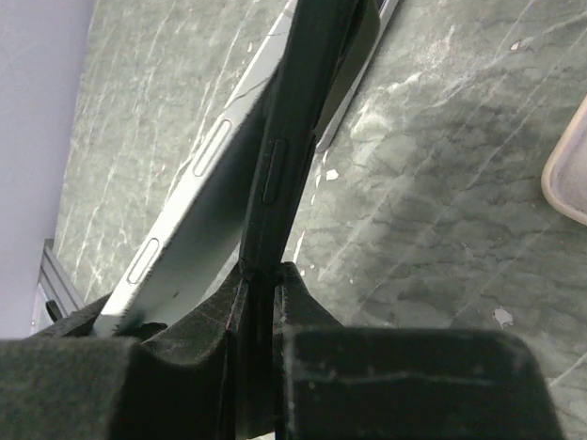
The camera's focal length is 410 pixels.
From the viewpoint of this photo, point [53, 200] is 24.8 in away.
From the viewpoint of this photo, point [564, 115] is 6.0 in away.
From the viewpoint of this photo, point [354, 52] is 4.6 in away.
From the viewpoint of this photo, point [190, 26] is 14.1 in away.
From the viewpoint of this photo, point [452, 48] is 7.3 in away.
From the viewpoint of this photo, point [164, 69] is 15.3 in away.
